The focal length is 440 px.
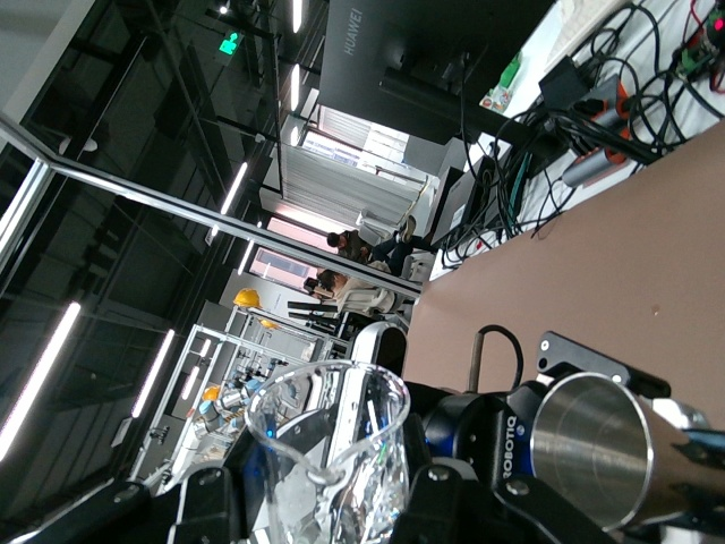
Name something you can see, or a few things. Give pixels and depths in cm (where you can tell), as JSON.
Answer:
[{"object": "green exit sign", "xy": [230, 42]}, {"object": "large monitor", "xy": [420, 68], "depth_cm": 79.5}]

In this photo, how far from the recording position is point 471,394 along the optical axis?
0.25 meters

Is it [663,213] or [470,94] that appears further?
[470,94]

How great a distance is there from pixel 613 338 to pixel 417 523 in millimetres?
432

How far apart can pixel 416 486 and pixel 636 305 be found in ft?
1.34

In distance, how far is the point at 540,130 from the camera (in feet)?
2.44

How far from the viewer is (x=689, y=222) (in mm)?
401

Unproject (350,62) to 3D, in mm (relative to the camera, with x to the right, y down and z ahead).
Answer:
(-28, -401, 830)

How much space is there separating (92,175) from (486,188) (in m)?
1.07

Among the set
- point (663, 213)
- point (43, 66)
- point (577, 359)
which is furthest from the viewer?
point (43, 66)

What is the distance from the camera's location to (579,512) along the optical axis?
9.8 cm

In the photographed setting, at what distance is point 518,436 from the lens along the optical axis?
0.23 meters

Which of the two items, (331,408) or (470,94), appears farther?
(470,94)

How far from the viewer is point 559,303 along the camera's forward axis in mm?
570

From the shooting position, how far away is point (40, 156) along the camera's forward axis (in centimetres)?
115.7

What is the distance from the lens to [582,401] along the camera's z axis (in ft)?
0.52

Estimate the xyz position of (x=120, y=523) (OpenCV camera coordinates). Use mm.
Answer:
(-55, 56, 98)

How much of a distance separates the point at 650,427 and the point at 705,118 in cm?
44.8
